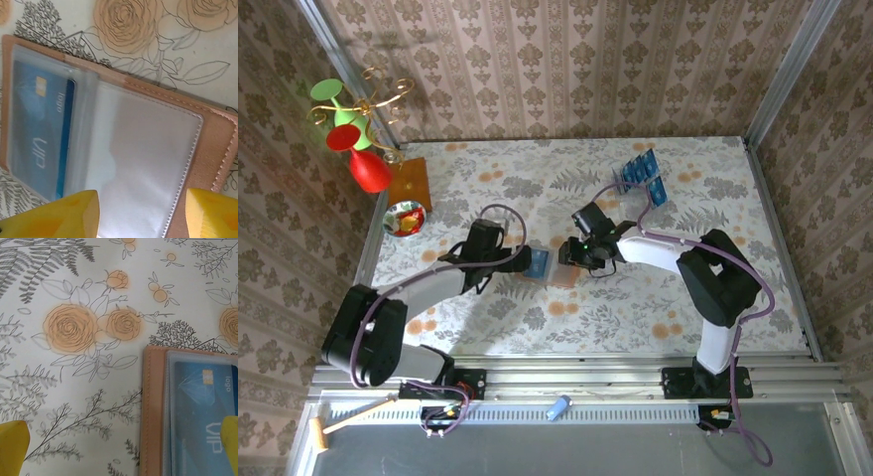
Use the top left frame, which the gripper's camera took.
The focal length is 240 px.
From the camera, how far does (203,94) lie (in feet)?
0.331

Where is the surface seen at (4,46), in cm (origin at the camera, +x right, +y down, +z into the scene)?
(-8.2, -5.2, 17.3)

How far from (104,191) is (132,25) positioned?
98 millimetres

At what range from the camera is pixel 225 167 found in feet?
0.334

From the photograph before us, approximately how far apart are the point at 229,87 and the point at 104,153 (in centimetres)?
8.0

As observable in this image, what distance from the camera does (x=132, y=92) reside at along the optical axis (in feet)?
0.398

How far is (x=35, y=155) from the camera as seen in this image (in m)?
0.179

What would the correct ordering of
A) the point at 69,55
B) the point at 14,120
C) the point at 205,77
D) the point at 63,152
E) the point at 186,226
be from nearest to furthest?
the point at 205,77, the point at 186,226, the point at 69,55, the point at 63,152, the point at 14,120

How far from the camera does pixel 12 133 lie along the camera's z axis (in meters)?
0.190

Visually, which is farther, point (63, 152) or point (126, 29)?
point (63, 152)

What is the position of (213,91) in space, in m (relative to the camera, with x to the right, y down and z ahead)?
(0.041, -0.012, 0.098)

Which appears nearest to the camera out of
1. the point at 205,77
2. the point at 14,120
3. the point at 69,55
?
the point at 205,77

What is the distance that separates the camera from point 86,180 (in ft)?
0.507

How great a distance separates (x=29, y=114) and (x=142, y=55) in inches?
3.92

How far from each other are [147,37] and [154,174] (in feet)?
0.229

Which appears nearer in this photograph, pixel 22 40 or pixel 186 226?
pixel 186 226

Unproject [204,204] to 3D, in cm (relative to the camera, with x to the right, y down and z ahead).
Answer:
(2.8, 2.8, 7.4)

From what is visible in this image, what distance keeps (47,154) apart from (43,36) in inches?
3.11

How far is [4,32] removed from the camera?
170mm

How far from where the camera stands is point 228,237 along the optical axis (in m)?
0.057

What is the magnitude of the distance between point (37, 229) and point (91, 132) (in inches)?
2.91

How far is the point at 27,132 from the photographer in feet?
0.583
